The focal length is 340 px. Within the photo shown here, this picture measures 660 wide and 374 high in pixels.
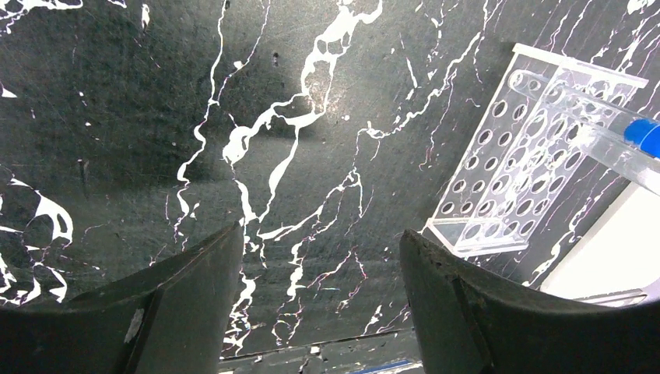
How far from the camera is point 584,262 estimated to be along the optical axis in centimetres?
39.6

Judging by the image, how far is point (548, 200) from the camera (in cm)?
30.2

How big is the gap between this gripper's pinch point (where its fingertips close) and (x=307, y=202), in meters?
0.05

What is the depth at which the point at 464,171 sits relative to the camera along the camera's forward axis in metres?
0.23

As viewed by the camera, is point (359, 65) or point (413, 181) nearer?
point (359, 65)

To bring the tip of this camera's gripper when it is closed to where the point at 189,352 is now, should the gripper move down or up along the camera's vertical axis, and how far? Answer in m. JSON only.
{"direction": "down", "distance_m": 0.027}

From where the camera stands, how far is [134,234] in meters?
0.17

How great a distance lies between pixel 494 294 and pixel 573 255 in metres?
0.41

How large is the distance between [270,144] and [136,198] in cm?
6.9

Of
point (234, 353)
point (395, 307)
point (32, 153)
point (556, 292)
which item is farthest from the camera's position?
point (556, 292)

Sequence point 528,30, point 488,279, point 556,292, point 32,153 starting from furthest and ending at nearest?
point 556,292
point 528,30
point 32,153
point 488,279

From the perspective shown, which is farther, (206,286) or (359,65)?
(359,65)

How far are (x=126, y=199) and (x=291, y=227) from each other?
90 mm

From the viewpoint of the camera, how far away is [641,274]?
0.49 m

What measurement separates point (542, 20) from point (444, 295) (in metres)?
0.18

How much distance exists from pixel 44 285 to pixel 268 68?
15.8 centimetres

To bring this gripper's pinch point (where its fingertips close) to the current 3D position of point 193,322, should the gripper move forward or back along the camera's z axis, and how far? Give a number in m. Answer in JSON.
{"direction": "back", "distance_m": 0.056}

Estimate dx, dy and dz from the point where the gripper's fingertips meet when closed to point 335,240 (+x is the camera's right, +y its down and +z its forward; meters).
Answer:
(0.010, 0.016, 0.080)

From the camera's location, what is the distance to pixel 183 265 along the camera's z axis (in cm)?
9.6

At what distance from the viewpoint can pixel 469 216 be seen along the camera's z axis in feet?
0.88

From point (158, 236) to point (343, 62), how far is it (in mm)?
130

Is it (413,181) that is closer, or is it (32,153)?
(32,153)

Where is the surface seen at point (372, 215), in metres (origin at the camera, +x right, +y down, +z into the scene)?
(0.033, 0.017, 0.228)

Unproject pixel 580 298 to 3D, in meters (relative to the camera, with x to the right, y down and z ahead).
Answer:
(0.354, 0.149, 0.459)

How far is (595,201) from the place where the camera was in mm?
338

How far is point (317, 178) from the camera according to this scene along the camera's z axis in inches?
7.60

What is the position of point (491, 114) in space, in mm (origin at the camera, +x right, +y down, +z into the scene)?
(106, -48, 212)
